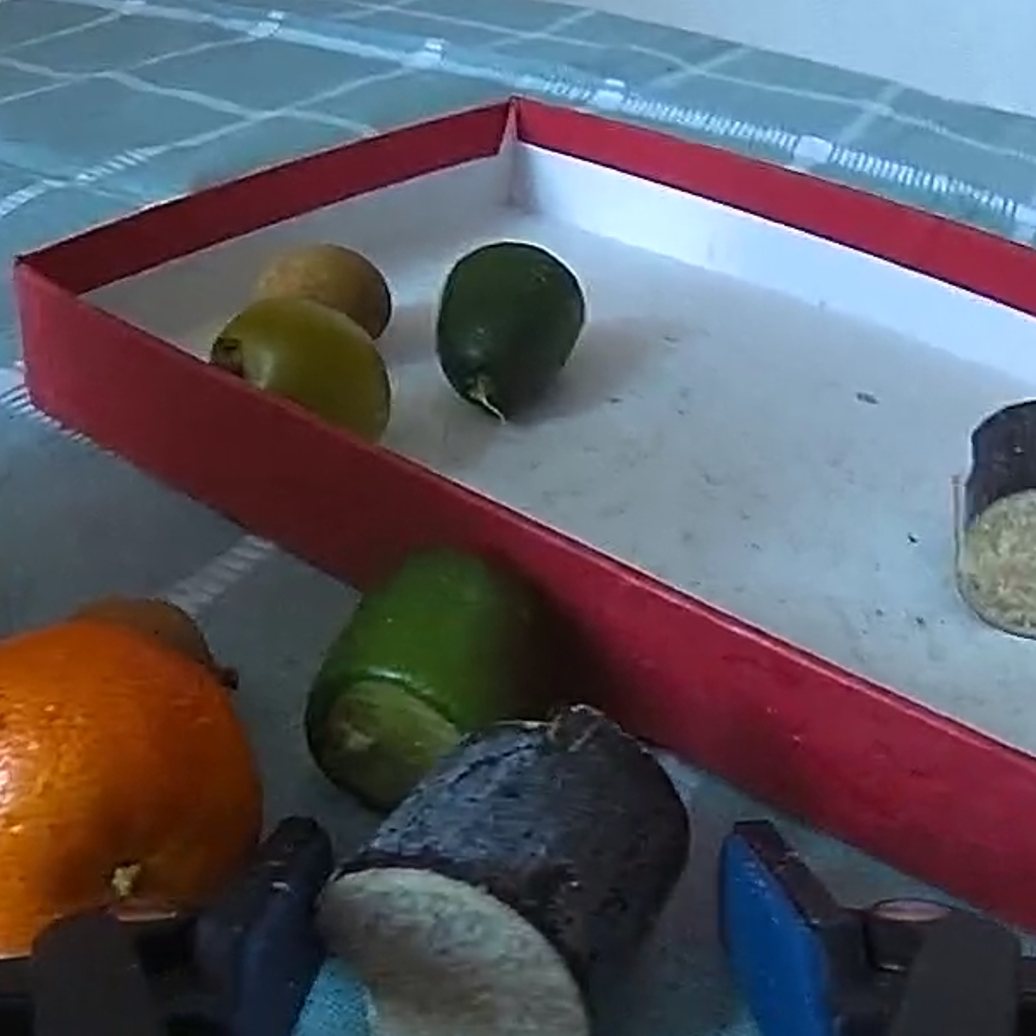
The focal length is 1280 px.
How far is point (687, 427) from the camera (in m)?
0.28
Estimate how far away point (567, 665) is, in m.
0.20
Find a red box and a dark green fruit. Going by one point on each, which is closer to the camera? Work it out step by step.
Red box: at (761, 288), depth ≈ 34.7 cm
Dark green fruit: at (514, 303), depth ≈ 26.6 cm
Depths: 26.6 < 34.7
Closer to the camera: dark green fruit
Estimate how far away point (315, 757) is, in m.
0.17
